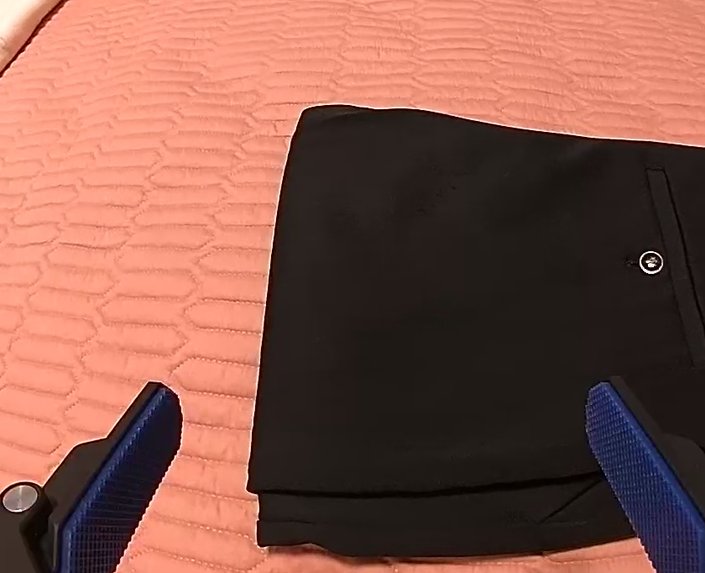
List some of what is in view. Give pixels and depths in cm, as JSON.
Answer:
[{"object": "orange quilted bedspread", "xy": [382, 14], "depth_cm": 44.2}]

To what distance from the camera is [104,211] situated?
33.8 cm

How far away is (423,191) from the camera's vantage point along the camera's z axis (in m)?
0.298

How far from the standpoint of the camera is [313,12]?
17.87 inches

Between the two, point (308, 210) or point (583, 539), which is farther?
point (308, 210)

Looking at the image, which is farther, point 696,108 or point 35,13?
point 35,13

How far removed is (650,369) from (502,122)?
0.667 feet

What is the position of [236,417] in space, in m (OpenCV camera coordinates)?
(-0.058, 0.065, 0.250)

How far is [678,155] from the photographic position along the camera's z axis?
11.39 inches

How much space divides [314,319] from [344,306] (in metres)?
0.017

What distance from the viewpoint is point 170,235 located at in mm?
318

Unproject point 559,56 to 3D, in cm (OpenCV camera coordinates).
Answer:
(17.5, -19.3, 38.7)

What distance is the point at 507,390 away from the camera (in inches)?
9.18

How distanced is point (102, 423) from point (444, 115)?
28.5 cm

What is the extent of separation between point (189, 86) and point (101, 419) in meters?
0.290

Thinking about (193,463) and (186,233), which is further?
(186,233)

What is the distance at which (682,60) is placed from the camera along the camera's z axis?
0.377 m

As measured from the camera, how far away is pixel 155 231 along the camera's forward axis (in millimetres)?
322
